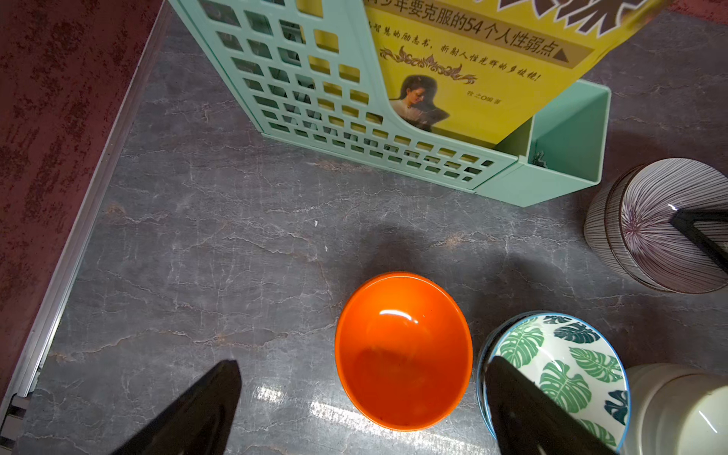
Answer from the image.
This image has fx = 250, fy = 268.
Okay, how far behind the spot at pixel column 366, row 380 does the spot at pixel column 187, row 232 sit, in mm? -> 57 mm.
Okay, how far behind the spot at pixel column 549, row 58 does the spot at pixel column 489, row 294 sit, in mm? -> 145 mm.
What's the range from the camera to the spot at pixel column 556, row 146, in mm? -> 268 mm.
Please verify whether the lens is less than 700 mm from the spot at pixel column 539, row 157. Write 1 for yes and 0 for no. -> 1
What's the camera's distance to the spot at pixel column 329, row 266, in mm? -> 282 mm.
How far is it from the spot at pixel column 187, row 232 over to the spot at pixel column 489, row 294, in mm? -> 340 mm.
